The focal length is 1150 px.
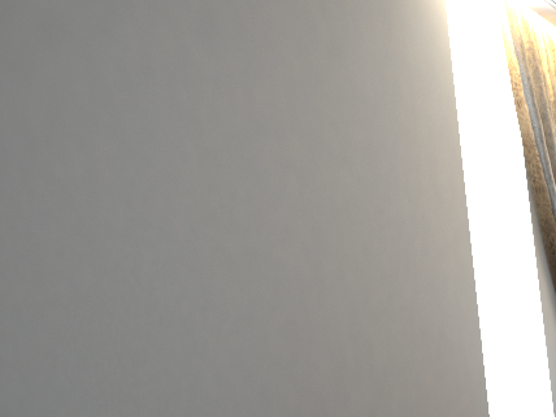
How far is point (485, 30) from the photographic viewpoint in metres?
9.51

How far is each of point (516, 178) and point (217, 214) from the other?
4.58 meters

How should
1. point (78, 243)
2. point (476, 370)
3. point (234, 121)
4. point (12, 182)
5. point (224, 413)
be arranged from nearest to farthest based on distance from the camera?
point (12, 182) → point (78, 243) → point (224, 413) → point (234, 121) → point (476, 370)

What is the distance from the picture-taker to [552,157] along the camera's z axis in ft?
30.9

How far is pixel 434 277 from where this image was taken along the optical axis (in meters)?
7.33

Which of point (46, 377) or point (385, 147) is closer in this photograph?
point (46, 377)

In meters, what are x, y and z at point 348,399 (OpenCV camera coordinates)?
(0.37, 1.00, 6.11)

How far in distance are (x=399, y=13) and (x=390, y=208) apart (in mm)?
1385

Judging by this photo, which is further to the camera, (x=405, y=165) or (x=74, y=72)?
(x=405, y=165)

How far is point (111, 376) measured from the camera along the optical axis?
447cm

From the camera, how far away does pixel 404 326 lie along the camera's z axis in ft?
22.4

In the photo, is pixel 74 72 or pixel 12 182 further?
pixel 74 72

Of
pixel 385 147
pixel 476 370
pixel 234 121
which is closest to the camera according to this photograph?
pixel 234 121

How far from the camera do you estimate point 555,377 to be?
30.0 ft

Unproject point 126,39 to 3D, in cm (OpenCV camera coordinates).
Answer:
(-64, -71, 484)

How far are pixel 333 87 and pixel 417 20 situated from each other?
1512 millimetres

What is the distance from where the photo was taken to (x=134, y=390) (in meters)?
4.58

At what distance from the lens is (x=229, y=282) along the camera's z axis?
5.27 m

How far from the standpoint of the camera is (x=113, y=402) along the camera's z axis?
14.6ft

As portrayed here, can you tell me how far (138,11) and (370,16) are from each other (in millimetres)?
2436

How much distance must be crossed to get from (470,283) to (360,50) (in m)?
1.95

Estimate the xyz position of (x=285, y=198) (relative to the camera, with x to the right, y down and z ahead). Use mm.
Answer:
(36, -54, 5820)

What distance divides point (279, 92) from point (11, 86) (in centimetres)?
200
